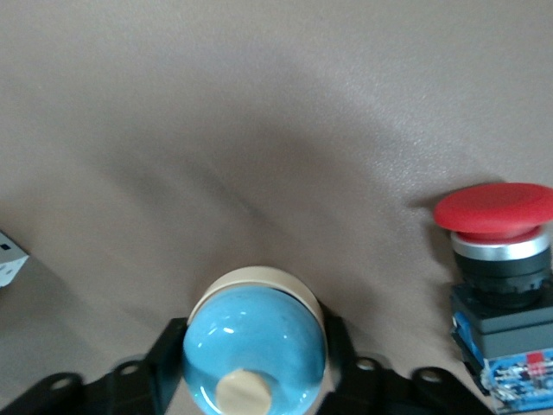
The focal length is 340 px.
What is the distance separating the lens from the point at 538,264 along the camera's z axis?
4.18 inches

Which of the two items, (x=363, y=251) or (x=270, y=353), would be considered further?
(x=363, y=251)

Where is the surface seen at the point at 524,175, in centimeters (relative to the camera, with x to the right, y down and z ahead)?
(9.6, -1.3, 12.8)

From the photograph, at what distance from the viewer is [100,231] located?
0.502 feet

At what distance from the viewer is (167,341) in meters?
0.131

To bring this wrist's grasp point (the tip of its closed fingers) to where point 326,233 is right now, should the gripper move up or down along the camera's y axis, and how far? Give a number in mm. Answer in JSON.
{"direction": "up", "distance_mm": 50}

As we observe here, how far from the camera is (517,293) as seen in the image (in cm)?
11.2

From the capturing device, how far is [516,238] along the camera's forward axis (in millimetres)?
106

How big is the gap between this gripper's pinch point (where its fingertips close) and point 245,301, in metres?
0.045

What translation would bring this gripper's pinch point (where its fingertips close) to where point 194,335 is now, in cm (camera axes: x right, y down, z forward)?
(-2.1, -1.2, -3.8)

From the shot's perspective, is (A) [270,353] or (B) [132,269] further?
(B) [132,269]

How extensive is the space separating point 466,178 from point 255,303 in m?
0.096

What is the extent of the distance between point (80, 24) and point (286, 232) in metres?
0.121

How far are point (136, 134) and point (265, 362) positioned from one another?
0.106 meters

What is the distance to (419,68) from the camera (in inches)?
4.94

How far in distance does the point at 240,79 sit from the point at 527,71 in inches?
4.22

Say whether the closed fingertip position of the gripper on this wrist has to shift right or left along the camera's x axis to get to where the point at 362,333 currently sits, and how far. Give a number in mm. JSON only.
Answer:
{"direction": "right", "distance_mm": 48}

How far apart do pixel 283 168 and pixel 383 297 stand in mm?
70

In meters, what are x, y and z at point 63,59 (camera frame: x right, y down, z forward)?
(-0.091, -0.063, 0.140)

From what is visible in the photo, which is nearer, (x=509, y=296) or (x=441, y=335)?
(x=509, y=296)

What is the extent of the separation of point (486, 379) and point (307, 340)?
6.4 centimetres

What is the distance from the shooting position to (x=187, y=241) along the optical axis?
0.490ft

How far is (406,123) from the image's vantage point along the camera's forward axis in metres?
0.130

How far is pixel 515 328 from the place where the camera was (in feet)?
0.368

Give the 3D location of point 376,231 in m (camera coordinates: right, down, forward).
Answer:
(0.041, 0.009, 0.139)
